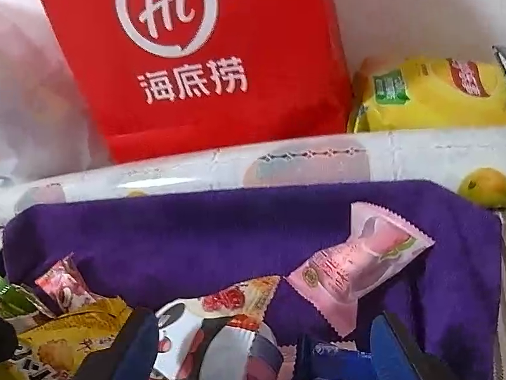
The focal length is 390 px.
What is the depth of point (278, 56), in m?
0.25
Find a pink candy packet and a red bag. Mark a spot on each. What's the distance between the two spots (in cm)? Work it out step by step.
Pink candy packet: pixel (382, 243), depth ≈ 19.1 cm
Red bag: pixel (216, 45), depth ≈ 25.9 cm
Offset in the image plane ≈ 16.4 cm
Depth offset = 25.9 - 19.1 = 6.8 cm
Straight-line distance = sqrt(offset in the image plane^2 + depth offset^2) = sqrt(16.4^2 + 6.8^2) = 17.8 cm
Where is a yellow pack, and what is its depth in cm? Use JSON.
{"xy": [423, 91], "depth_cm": 27.9}
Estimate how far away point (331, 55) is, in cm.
24.8
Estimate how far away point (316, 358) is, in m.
0.15
